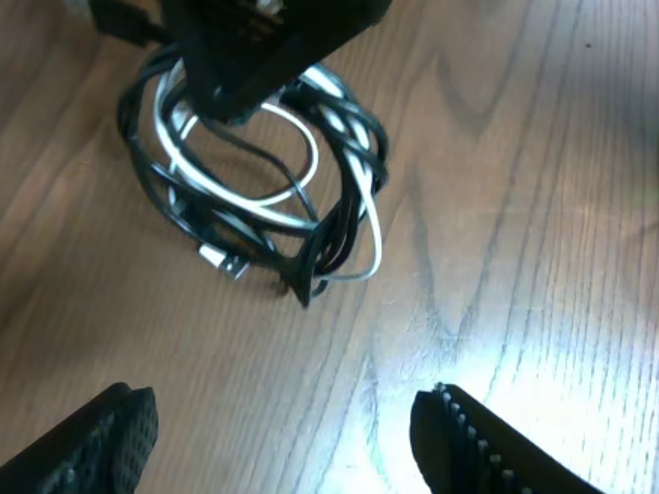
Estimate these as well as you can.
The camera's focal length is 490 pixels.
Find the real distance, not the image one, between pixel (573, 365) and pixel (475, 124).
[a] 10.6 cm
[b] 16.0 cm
[b]
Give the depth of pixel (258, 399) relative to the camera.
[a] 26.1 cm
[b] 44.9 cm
[a]
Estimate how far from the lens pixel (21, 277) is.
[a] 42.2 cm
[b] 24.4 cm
[b]
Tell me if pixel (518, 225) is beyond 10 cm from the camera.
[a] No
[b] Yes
[b]
